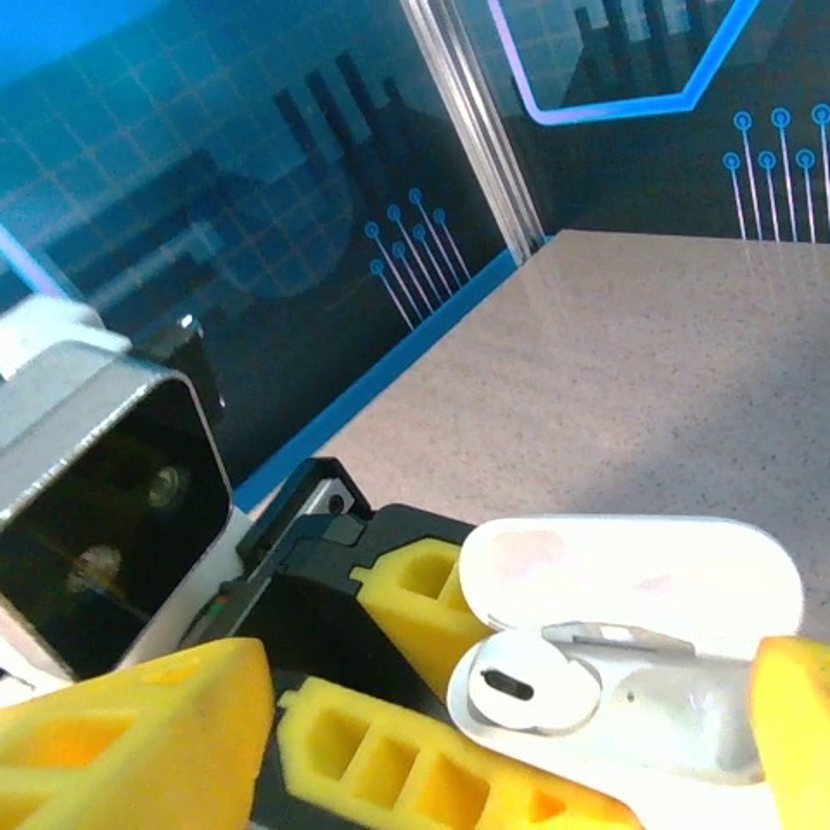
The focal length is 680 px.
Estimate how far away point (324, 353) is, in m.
0.793
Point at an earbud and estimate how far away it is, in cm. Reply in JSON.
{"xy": [524, 683], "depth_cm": 11.1}
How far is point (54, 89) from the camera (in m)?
0.566
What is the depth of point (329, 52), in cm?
71.5
